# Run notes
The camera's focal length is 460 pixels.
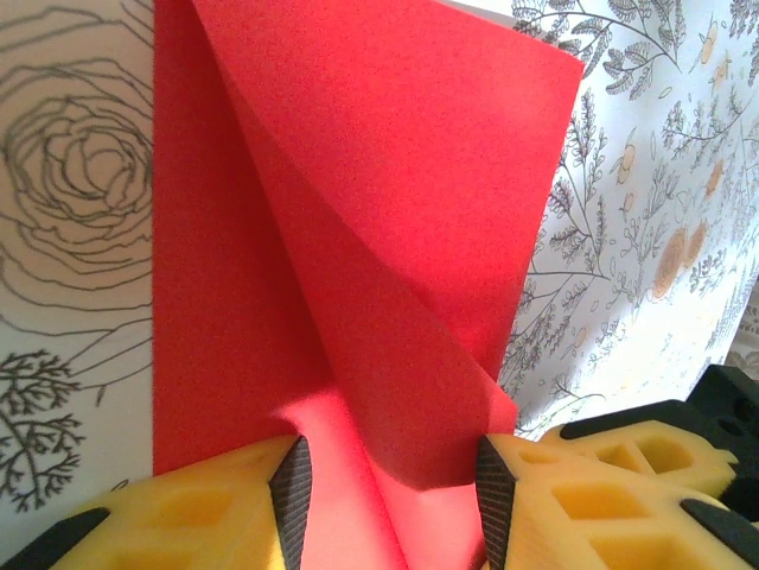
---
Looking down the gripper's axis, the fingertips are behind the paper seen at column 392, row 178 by 0.7 inches.
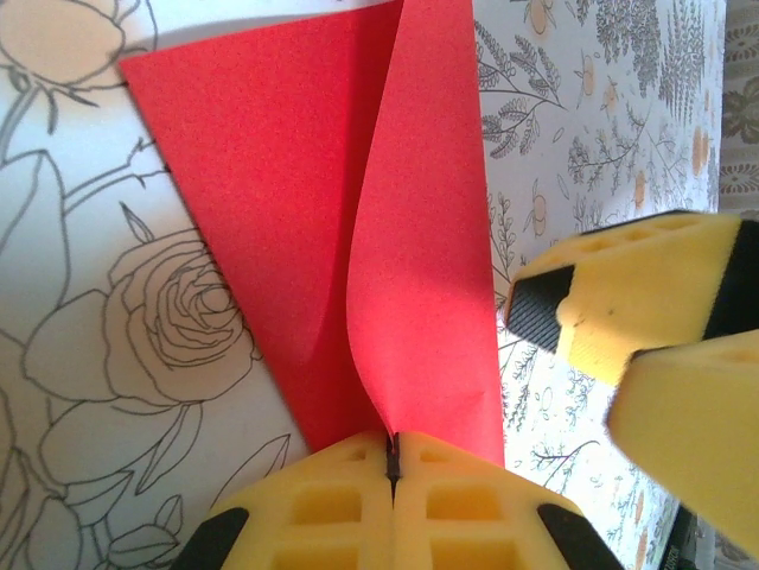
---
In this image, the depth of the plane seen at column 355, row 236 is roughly 3.5 inches.
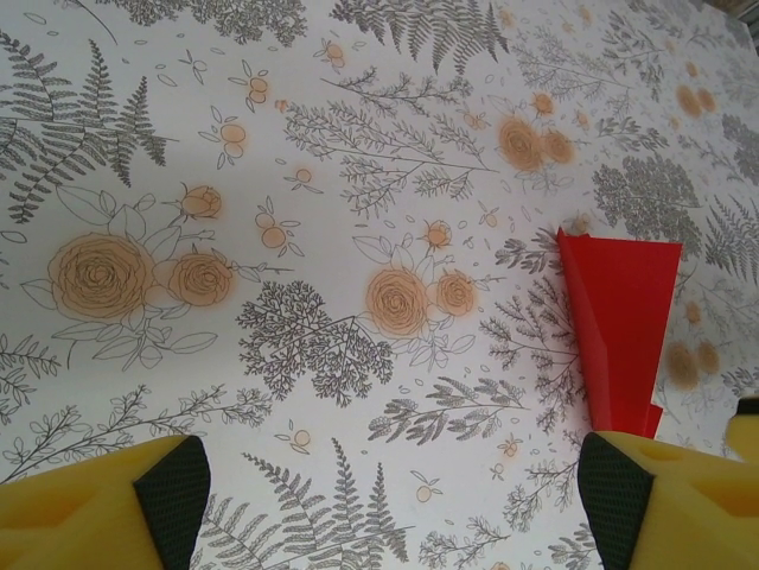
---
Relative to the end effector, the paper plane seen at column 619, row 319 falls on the right.
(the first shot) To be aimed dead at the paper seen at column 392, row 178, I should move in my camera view up.
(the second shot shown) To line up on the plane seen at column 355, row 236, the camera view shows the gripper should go up.
